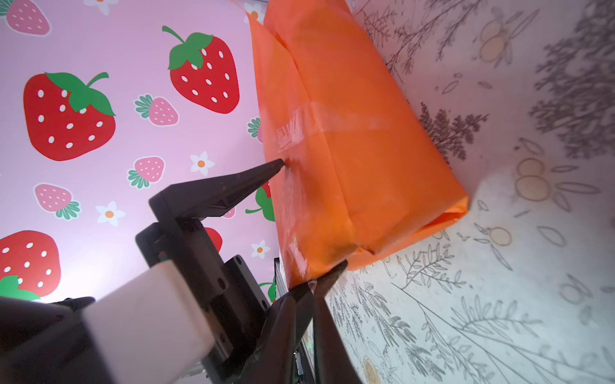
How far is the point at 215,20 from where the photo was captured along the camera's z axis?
21.87 inches

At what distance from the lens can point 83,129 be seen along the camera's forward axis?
51.6cm

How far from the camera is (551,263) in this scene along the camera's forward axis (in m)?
0.084

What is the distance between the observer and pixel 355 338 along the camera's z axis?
23.9cm

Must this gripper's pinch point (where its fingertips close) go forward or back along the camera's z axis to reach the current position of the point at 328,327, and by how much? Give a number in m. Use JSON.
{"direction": "back", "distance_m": 0.020}

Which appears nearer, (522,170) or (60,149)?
(522,170)

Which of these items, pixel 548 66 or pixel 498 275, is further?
pixel 498 275

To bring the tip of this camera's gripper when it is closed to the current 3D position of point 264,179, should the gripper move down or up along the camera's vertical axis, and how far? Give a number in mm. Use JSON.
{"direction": "up", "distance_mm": 56}

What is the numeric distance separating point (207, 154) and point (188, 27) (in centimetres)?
29.5

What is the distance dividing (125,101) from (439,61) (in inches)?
26.43

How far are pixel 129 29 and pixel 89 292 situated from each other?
645mm

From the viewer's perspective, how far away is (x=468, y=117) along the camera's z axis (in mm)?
110

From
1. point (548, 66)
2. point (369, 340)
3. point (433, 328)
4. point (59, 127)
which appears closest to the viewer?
point (548, 66)

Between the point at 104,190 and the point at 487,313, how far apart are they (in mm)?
751

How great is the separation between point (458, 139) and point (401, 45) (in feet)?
0.252

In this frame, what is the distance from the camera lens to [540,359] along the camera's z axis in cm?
8.9

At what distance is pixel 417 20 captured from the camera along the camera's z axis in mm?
135

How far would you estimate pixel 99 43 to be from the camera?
49.4 cm

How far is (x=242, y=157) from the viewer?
0.641 m

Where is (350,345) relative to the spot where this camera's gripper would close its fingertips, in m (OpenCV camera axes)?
(0.054, 0.120, 0.155)

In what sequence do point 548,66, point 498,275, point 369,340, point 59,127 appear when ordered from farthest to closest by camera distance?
1. point 59,127
2. point 369,340
3. point 498,275
4. point 548,66

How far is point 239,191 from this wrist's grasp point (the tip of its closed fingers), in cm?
8.2

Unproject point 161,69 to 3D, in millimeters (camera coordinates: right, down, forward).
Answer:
(-357, -278, 540)

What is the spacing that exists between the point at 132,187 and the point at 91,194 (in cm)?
8.9

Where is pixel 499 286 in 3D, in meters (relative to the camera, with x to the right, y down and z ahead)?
(0.093, 0.044, 0.102)

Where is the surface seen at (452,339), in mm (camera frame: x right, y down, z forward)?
(87, 83, 127)

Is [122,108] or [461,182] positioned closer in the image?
[461,182]
